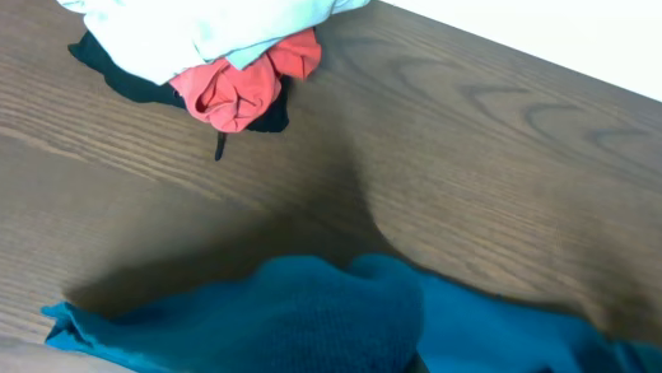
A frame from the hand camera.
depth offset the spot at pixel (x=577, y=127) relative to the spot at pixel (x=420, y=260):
3.4 in
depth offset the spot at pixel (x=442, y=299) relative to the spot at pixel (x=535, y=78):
-5.1 in
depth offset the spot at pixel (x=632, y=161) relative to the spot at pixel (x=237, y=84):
6.2 in
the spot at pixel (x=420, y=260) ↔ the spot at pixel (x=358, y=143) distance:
6.5 in
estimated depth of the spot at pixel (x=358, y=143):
20.8 in
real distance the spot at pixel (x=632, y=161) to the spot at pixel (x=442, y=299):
14.6 in
